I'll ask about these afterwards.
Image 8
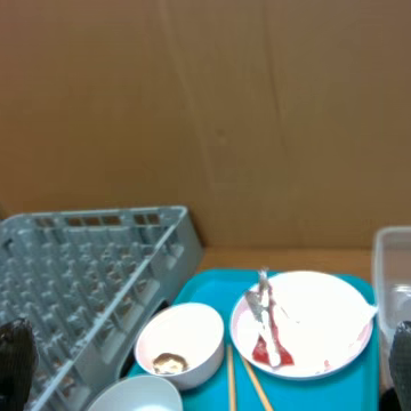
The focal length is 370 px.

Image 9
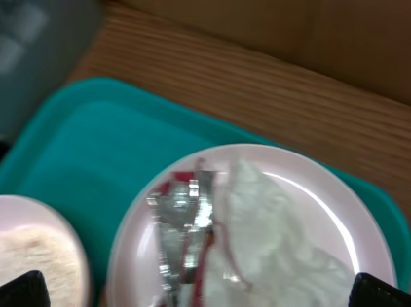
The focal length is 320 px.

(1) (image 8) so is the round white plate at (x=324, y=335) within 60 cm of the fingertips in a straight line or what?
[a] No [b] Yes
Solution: b
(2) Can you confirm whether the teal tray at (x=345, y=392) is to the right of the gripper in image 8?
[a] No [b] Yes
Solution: b
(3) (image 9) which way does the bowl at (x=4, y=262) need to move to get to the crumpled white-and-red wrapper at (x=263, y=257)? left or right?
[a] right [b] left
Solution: a
